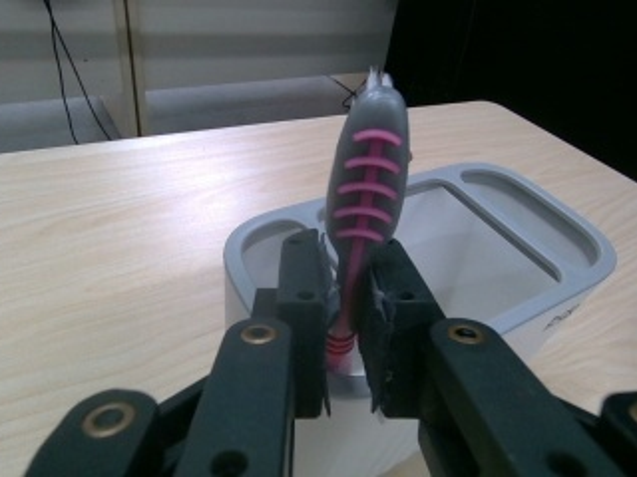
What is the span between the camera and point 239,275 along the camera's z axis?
0.132m

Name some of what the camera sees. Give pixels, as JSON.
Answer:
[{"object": "grey holder", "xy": [558, 317]}]

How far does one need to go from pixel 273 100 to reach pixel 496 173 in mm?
1819

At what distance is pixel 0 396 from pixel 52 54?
4.193 feet

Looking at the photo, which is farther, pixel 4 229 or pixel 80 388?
pixel 4 229

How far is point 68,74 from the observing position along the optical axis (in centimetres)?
121.9

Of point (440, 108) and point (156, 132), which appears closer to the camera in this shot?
point (440, 108)

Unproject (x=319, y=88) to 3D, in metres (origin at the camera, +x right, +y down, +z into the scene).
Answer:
(0.002, -0.715, 2.060)

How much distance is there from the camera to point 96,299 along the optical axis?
0.251 meters

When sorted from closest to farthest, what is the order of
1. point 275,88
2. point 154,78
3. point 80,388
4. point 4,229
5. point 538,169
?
point 80,388, point 4,229, point 538,169, point 154,78, point 275,88

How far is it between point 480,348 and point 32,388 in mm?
223

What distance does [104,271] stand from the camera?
0.268m

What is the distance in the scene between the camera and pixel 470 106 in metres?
0.586

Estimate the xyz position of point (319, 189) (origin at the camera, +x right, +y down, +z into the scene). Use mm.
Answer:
(0, -42, 376)

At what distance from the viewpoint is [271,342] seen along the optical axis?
0.067 m

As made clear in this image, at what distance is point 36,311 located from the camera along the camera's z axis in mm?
237

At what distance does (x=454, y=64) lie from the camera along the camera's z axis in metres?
1.298

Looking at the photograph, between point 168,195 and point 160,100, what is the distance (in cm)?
149.5
